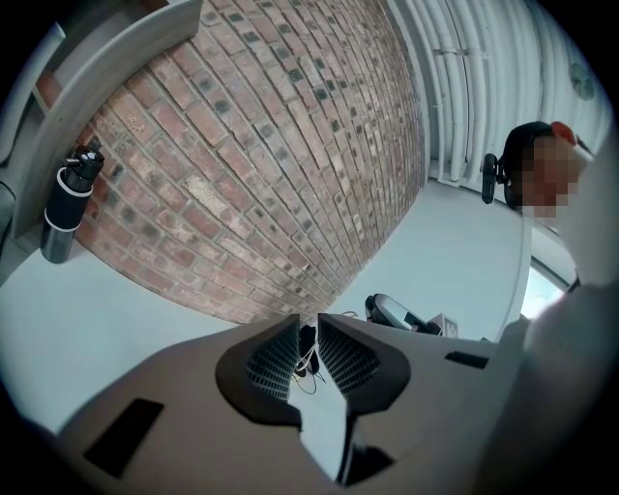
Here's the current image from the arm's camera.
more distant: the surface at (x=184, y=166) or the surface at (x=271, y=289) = surface at (x=271, y=289)
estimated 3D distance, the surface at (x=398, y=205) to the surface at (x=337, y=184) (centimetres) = 73
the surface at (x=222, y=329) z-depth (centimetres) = 47
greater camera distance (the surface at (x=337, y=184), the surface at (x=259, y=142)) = surface at (x=337, y=184)
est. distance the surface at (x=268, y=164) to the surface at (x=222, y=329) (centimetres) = 60
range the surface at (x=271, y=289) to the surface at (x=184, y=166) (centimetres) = 53
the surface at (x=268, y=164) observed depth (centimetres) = 38
